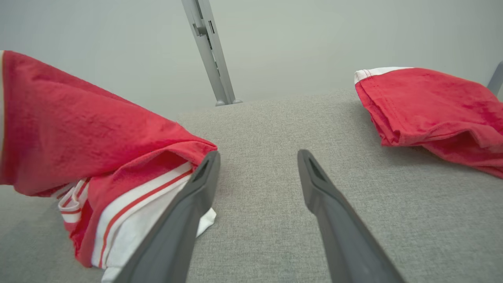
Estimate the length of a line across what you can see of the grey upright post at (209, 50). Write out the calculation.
Actual span ~ 7.7 cm
Endpoints: (200, 54), (222, 47)
Span in the image = sqrt((222 - 200)**2 + (54 - 47)**2) = 23 px
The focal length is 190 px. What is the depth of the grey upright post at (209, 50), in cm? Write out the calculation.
Depth = focal length * actual span / span in the image = 190 * 7.7 / 23 = 63.6 cm
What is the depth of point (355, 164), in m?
0.218
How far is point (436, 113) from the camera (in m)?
0.198
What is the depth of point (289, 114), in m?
0.329
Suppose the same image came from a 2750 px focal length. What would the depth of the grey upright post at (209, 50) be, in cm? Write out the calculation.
Depth = focal length * actual span / span in the image = 2750 * 7.7 / 23 = 920.7 cm
